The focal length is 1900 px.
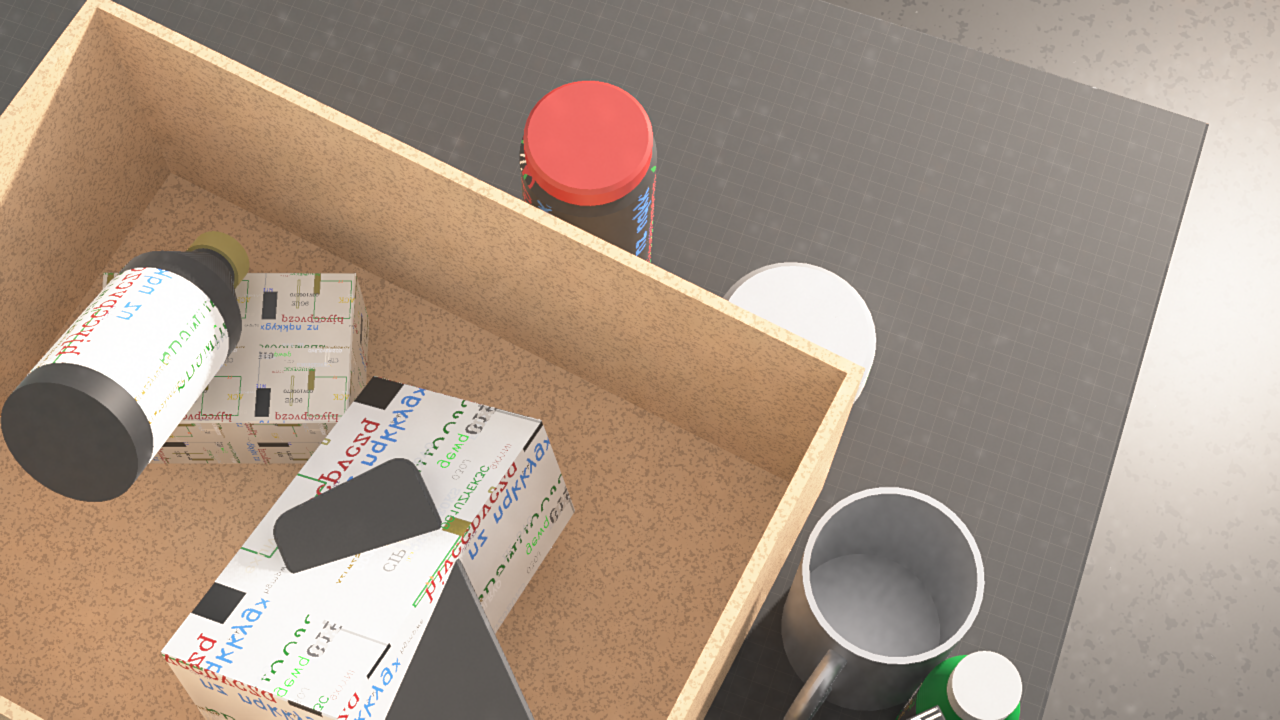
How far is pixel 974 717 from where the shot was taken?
0.81 meters

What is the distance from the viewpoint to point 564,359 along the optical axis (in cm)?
99.0

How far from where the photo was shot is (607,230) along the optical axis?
0.91 m

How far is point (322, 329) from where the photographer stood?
37.05 inches

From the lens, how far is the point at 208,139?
96.7 centimetres

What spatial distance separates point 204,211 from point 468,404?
0.742 ft

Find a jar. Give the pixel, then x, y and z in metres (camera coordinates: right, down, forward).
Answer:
(592, 163), at (-0.022, -0.092, 0.885)

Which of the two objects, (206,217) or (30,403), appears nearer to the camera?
(30,403)

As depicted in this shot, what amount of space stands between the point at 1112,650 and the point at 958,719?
0.82 meters

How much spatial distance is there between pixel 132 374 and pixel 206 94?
16.5 centimetres

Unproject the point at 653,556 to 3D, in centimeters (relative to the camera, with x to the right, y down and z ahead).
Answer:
(0.7, 10.0, 96.7)

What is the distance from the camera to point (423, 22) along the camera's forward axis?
1.08 metres

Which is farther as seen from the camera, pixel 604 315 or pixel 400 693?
pixel 604 315

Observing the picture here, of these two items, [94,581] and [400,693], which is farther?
[94,581]

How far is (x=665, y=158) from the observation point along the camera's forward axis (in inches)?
41.53

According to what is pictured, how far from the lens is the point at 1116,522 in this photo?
1.64m

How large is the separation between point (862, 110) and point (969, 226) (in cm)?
9.1

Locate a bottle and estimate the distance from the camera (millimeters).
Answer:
[128,370], 818 millimeters

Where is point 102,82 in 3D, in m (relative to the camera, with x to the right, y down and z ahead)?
(-0.261, -0.135, 0.924)
